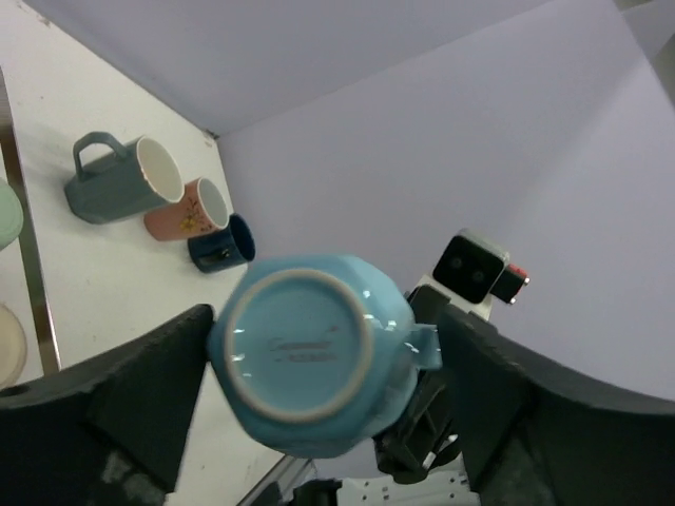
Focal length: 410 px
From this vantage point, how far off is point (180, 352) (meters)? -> 0.123 m.
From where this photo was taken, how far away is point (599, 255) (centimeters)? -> 82.3 cm.
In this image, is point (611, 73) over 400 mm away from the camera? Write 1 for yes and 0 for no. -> 1
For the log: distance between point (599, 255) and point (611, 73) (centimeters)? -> 38.7 cm.
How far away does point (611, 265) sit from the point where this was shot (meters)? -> 0.816 m.
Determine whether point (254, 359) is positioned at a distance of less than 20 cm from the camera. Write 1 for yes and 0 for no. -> 1
